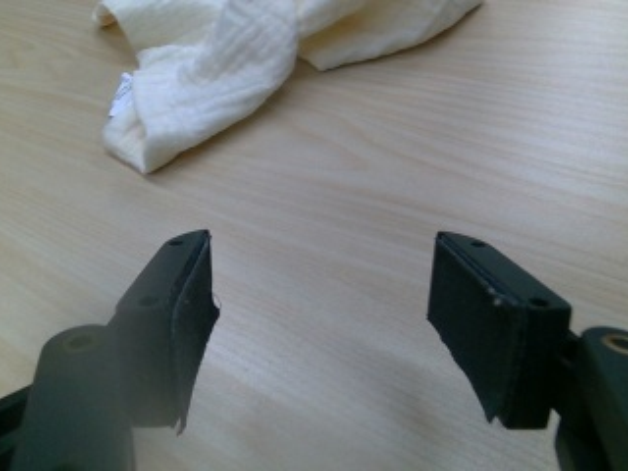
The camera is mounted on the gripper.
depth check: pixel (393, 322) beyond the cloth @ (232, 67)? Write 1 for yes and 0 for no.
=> 0
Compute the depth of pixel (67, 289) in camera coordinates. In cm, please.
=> About 15.5 cm
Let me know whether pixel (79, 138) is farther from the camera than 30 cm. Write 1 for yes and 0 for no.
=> 0
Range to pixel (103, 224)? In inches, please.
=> About 6.9 in
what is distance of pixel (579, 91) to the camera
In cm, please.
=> About 21.3 cm
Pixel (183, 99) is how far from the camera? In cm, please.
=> About 20.3 cm
